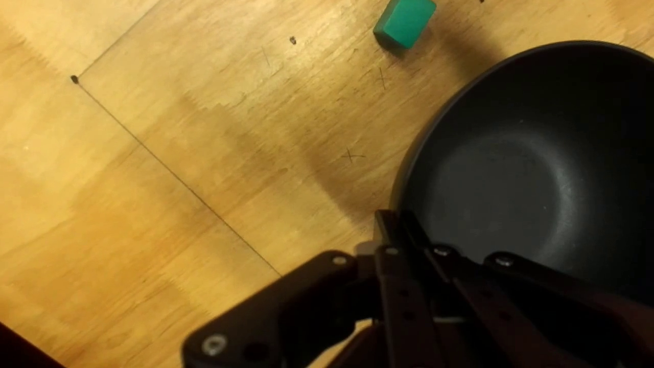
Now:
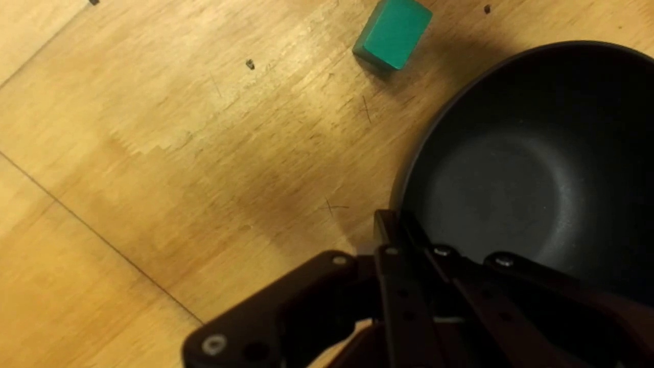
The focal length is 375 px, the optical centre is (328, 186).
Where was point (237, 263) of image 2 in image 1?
[276, 198]
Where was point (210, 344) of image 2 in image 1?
on the gripper
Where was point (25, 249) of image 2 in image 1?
[116, 181]
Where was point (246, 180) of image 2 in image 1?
[286, 132]
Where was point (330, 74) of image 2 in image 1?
[354, 49]
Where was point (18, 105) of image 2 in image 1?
[115, 68]
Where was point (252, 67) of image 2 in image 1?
[294, 42]
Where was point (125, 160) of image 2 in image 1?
[194, 114]
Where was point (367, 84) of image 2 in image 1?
[383, 57]
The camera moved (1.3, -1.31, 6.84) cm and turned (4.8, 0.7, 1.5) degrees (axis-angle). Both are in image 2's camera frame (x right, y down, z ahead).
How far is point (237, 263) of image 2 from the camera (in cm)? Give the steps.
Same point in image 1: (276, 198)
Lens distortion: small
Corrected for the turn = (276, 198) rotated by (-4.8, -0.7, -1.5) degrees = (272, 231)
Disparity in x = 272 − 237 = 35 px
Pixels from centre = 272 − 328 = -56 px
Depth = (focal length × move right − pixels from centre × move ahead) ÷ disparity = (375 × 1.3 − (-56) × 6.84) ÷ 35 = (487.5 − (-383.04)) ÷ 35 = 870.54 ÷ 35 = 24.9 cm
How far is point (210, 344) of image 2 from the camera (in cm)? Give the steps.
Same point in image 1: it moves with the camera, so can't triangulate
Depth by eye ≈ 8.5 cm
